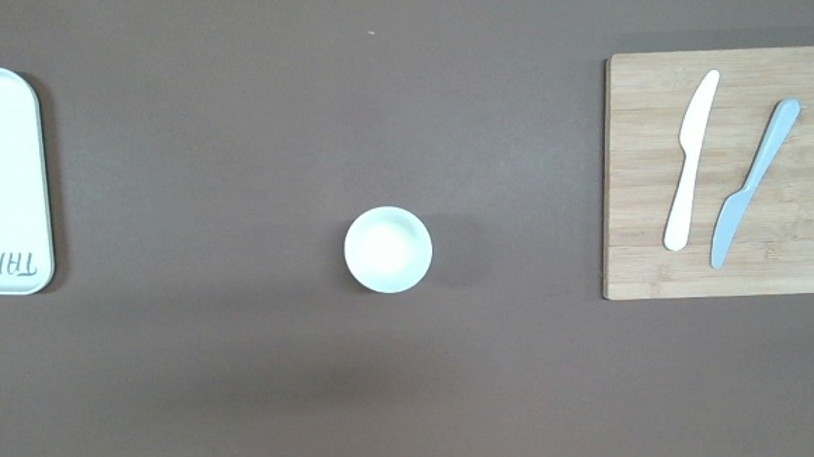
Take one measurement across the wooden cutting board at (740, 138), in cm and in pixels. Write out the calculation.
Physical span ≈ 23.8 cm
Endpoints: (740, 49), (740, 295)
Span in the image = 295 - 49 = 246 px
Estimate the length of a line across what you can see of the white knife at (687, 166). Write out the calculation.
Physical span ≈ 16.8 cm
Endpoints: (671, 250), (705, 76)
Span in the image = √((705 - 671)² + (250 - 76)²) = 177 px
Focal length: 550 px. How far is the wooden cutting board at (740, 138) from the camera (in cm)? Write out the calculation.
Distance from the camera = focal length × physical span / span in the image = 550 × 23.8 / 246 = 53.2 cm
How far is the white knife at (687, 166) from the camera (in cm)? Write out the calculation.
Distance from the camera = focal length × physical span / span in the image = 550 × 16.8 / 177 = 52.2 cm
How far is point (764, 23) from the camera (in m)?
0.52
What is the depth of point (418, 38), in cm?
52.4
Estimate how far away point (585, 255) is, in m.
0.56
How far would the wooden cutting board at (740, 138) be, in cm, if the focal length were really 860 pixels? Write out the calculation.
Distance from the camera = focal length × physical span / span in the image = 860 × 23.8 / 246 = 83.2 cm
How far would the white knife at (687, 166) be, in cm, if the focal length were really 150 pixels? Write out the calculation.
Distance from the camera = focal length × physical span / span in the image = 150 × 16.8 / 177 = 14.2 cm
